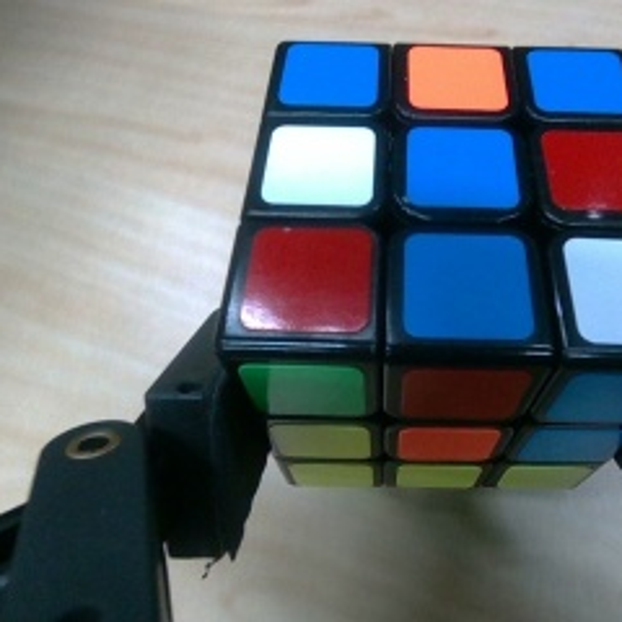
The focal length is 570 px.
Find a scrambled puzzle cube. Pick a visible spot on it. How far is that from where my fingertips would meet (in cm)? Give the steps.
Where the fingertips would meet: at (424, 343), depth ~ 11.2 cm
Scrambled puzzle cube: at (467, 330), depth ~ 6.0 cm
Forward = object depth - fingertip depth = 6.0 - 11.2 = -5.2 cm
Right of the fingertips ~ 0.0 cm
Down from the fingertips ~ -0.4 cm
Straight-line distance = sqrt(forward**2 + right**2 + down**2) = sqrt((-5.2)**2 + 0.0**2 + (-0.4)**2) = 5.2 cm
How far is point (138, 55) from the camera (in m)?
0.23
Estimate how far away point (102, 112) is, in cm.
21.2
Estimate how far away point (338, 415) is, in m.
0.07
